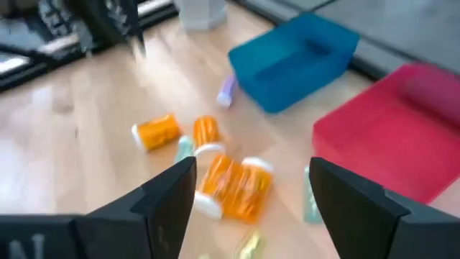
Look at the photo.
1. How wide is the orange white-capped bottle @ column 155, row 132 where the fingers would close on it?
Around 43 mm
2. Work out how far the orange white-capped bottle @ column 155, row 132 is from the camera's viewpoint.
Around 363 mm
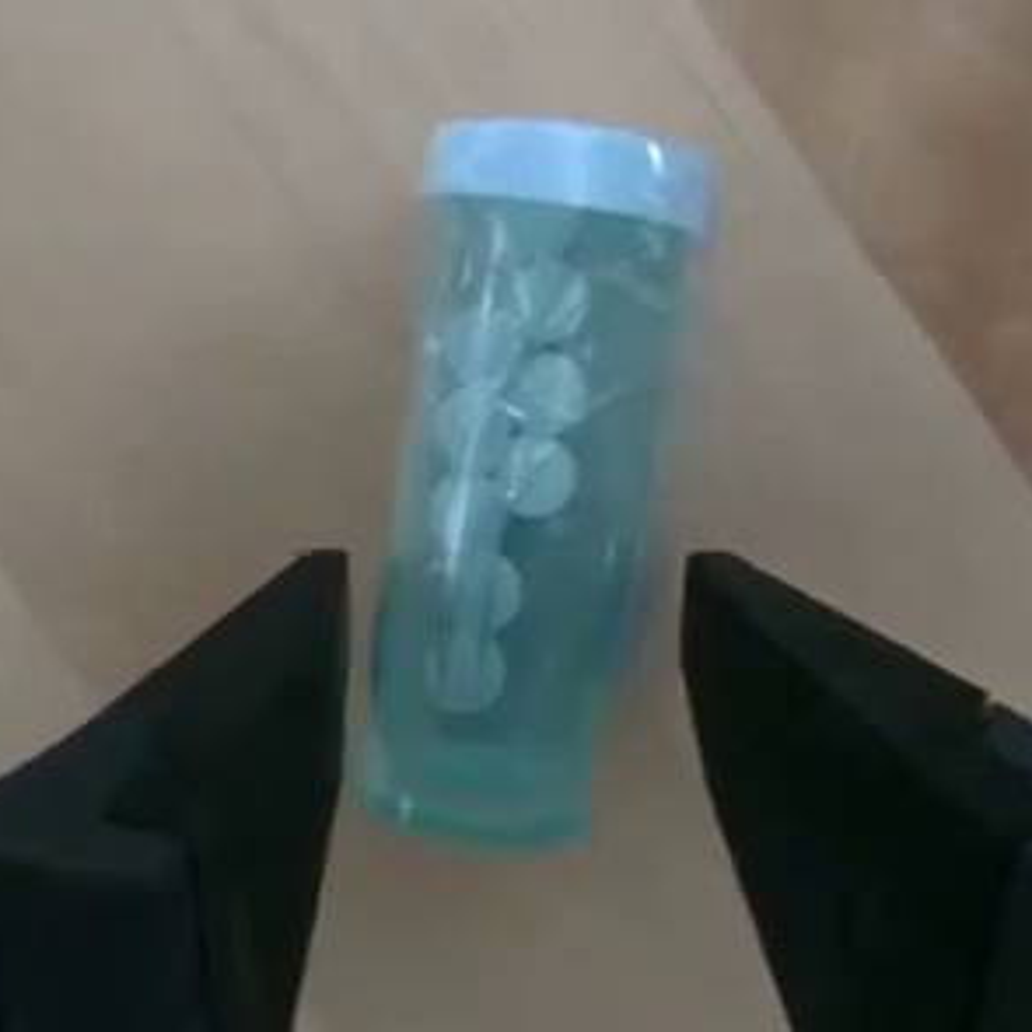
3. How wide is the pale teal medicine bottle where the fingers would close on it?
Around 23 mm
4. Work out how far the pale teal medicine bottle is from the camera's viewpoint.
Around 94 mm
